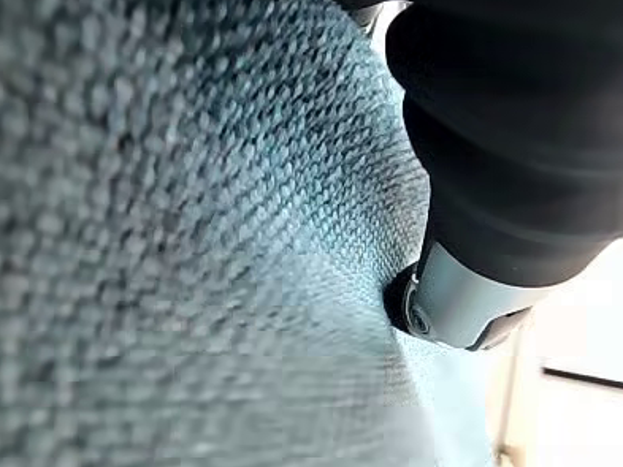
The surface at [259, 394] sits 7.0 cm from the camera.
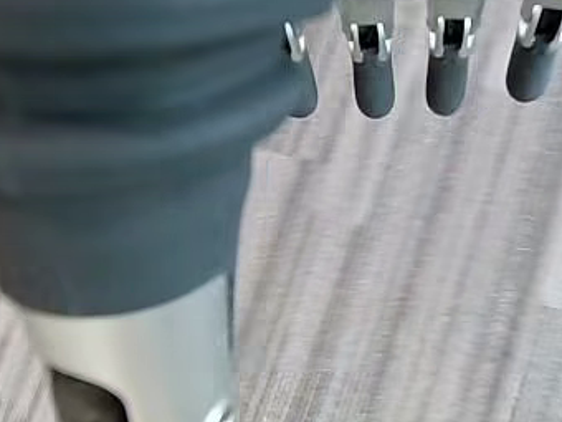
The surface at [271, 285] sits 70.4 cm from the camera.
